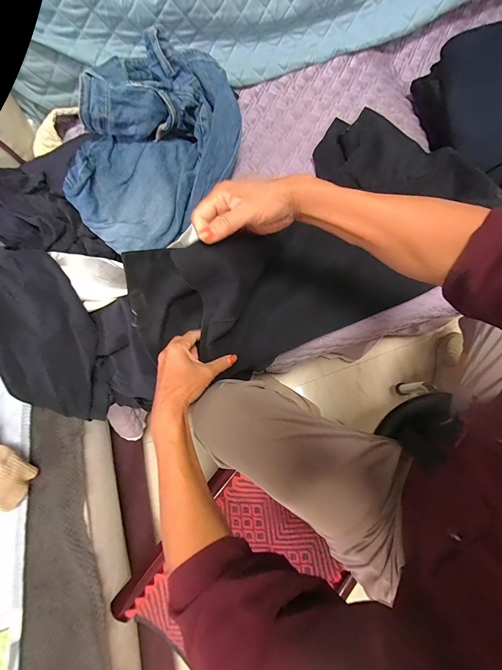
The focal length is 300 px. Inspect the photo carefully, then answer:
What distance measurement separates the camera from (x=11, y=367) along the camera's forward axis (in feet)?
1.510

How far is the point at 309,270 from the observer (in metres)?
0.521

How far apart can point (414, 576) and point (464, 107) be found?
781 mm

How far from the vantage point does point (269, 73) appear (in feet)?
2.128

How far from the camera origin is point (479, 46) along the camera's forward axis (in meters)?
0.556

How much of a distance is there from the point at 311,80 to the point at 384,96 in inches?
6.32

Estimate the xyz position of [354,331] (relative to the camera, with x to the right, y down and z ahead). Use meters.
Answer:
(0.199, -0.007, 0.582)

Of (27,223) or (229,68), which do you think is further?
(229,68)

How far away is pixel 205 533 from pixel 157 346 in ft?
0.888

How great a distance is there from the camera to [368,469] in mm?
438

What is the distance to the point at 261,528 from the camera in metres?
0.516

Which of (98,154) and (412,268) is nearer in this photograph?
(412,268)

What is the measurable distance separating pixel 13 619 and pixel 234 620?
0.390 meters

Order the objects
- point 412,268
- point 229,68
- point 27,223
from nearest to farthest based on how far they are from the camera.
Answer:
point 412,268
point 27,223
point 229,68

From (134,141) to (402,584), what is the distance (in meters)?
0.645

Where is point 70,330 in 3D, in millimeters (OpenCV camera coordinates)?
(-289, -7, 487)

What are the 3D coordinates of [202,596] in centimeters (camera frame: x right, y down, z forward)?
(-4.2, 22.7, 26.4)

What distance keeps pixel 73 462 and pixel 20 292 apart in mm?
283

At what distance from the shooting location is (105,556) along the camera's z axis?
1.625 feet

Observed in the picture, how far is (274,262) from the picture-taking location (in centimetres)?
50.6

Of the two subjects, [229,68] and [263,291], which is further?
[229,68]

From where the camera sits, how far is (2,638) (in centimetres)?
42.0

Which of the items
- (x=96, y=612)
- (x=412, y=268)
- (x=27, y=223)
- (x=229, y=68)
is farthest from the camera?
(x=229, y=68)
